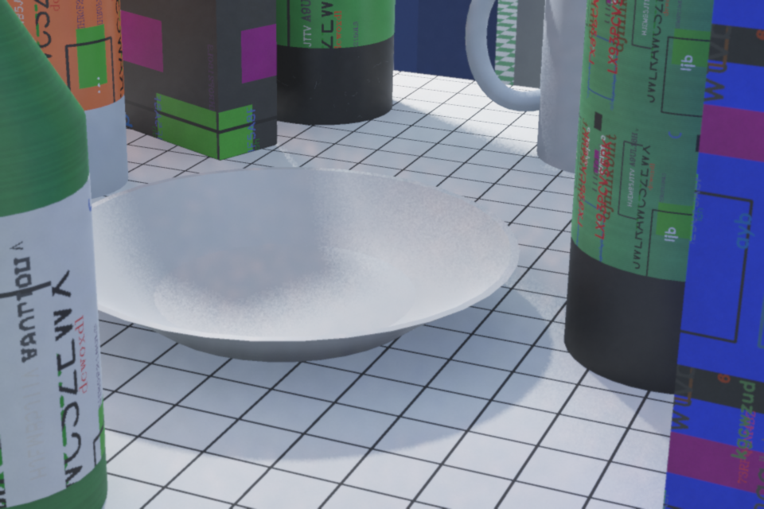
I want to know how far the plate seen at 294,259 is from the camera. Answer: About 57.5 centimeters.
Between the surface at 136,466 and the surface at 68,126, which is further from where the shot was taken? Answer: The surface at 136,466.
Calculate the distance from the surface at 99,231 to the surface at 90,352. Answer: About 17.1 centimeters.
